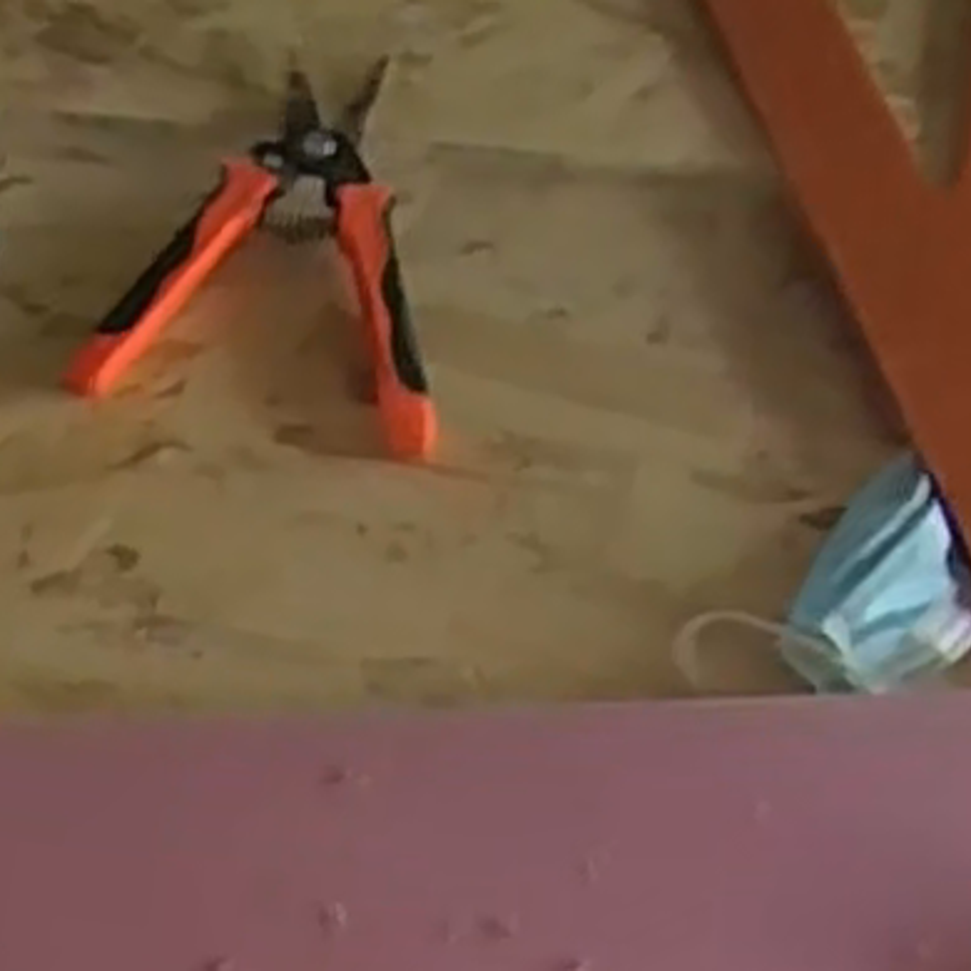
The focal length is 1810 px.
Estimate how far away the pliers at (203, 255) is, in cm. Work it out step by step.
Edge pixels: (388, 60), (388, 446)
Real size across the line of sight ≈ 15.6 cm
Size in pixels = 446 - 60 = 386 px
Depth = focal length × real size / size in pixels = 1810 × 15.6 / 386 = 73.2 cm
